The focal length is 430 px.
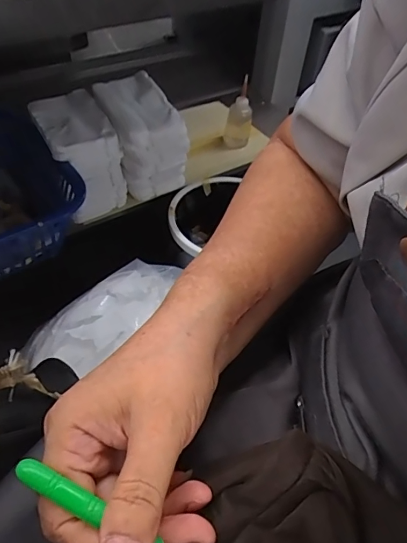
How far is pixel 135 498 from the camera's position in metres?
0.166

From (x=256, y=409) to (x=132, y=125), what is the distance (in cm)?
73.8

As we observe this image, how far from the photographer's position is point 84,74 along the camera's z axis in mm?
1549

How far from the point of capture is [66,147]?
783 millimetres

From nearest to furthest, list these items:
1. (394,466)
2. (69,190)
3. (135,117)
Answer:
(394,466), (69,190), (135,117)

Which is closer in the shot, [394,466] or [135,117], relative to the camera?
[394,466]

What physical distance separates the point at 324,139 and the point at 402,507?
21.9 centimetres

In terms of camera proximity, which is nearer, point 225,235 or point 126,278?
point 225,235

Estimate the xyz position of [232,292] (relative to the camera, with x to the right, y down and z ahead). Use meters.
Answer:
(0.017, 0.012, 0.246)

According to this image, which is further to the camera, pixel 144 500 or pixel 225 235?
pixel 225 235

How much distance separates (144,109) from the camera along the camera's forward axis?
90.3 centimetres

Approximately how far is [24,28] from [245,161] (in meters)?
0.606

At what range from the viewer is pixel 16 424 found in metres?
0.340

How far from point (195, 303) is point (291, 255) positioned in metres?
0.092

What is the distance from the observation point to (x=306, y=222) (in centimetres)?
30.4

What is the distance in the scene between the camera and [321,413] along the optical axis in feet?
0.863

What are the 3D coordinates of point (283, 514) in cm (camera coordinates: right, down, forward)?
(3.6, 11.1, 19.6)

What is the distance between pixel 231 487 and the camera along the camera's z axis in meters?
0.201

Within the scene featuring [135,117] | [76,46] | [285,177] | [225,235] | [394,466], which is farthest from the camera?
[76,46]

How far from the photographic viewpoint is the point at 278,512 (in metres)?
0.196

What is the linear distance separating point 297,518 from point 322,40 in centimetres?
134.3

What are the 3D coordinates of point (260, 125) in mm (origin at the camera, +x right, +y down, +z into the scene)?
(175, -450, 1321)

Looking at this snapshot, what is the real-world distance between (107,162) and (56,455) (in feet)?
2.472
